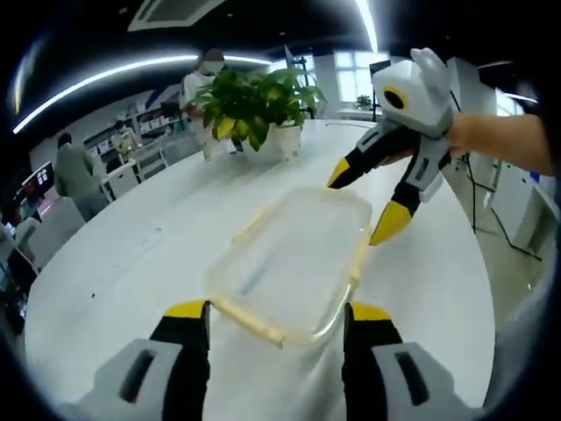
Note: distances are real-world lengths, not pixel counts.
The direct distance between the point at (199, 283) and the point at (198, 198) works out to 11 inches.
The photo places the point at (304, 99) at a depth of 17 inches.
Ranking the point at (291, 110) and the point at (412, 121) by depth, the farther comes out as the point at (291, 110).
